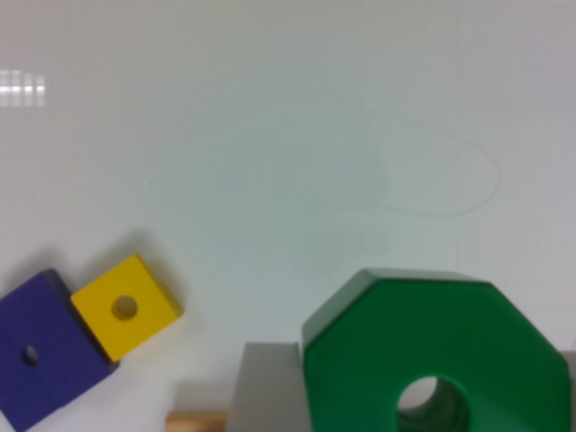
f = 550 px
Prompt: So how far away from us is pixel (297, 182) in this picture?
(A) 77 mm
(B) 36 mm
(C) 168 mm
(D) 366 mm
Response: D

Prompt: In three-dimensional space, how far apart are pixel (297, 182) and pixel (193, 69)?
(A) 162 mm
(B) 258 mm
(C) 101 mm
Response: C

Prompt: In terms of depth, which comes first from the camera: pixel (191, 126) or pixel (519, 384)?
(A) pixel (191, 126)
(B) pixel (519, 384)
Response: B

Prompt: If I drew a straight line from pixel (209, 143) to pixel (519, 384), how long would it be?
(A) 287 mm
(B) 547 mm
(C) 1041 mm
Response: A

Prompt: In three-dimensional space, how far apart are pixel (191, 126) and pixel (391, 89)?
(A) 41 mm
(B) 90 mm
(C) 61 mm
(D) 134 mm
Response: D

Prompt: distance camera pixel (193, 69)
(A) 1399 mm
(B) 570 mm
(C) 893 mm
(D) 364 mm
Response: D

